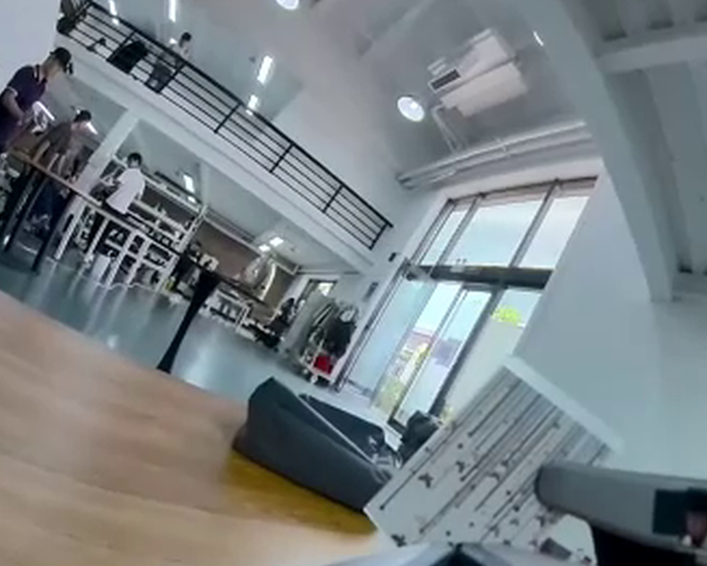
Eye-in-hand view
(1) how far is the spot at pixel (189, 204) from the spot at pixel (591, 169) in real life
Report lengths in meters. Answer in JSON.
Solution: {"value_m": 5.98}
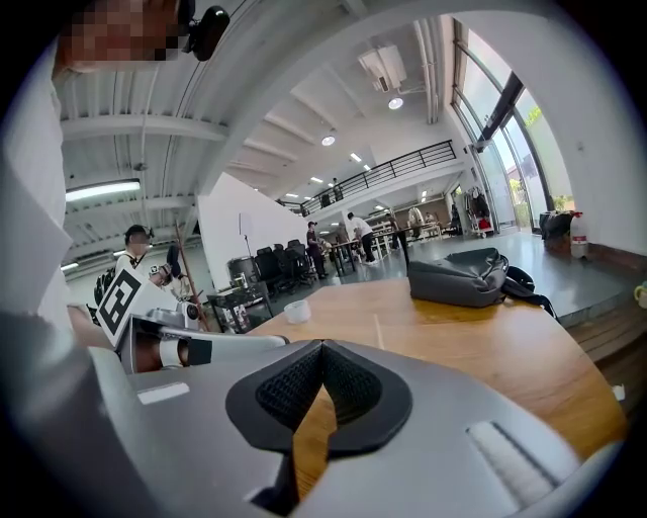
(2) how far is the spot at pixel (396, 287) from the spot at pixel (400, 195) in real life
Report lengths in meters. Answer in JSON.
Solution: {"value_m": 5.89}
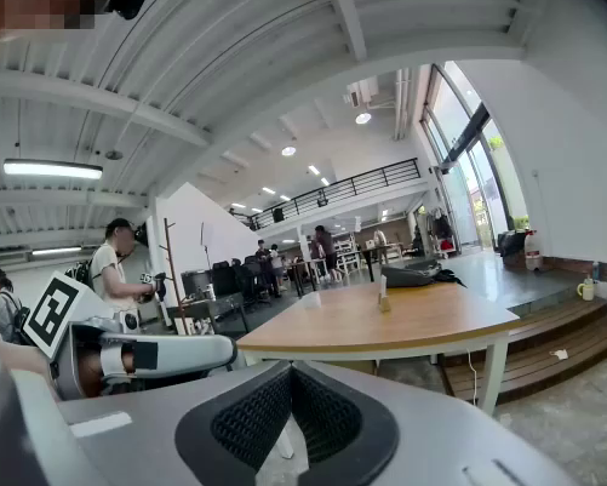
(3) how far is the spot at pixel (412, 201) from the spot at pixel (187, 192) in real life
Report lengths in meters. Answer in JSON.
Solution: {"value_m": 6.81}
